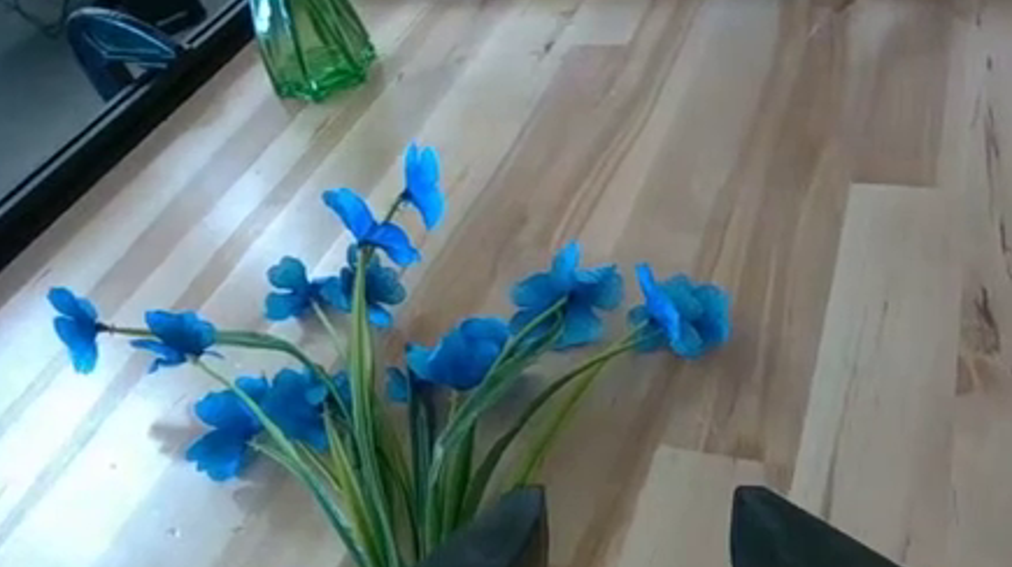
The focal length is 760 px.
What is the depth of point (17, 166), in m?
2.483
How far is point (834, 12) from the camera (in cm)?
40.5
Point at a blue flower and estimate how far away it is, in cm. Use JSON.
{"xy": [75, 321], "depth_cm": 28.5}
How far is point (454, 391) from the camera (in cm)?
25.8
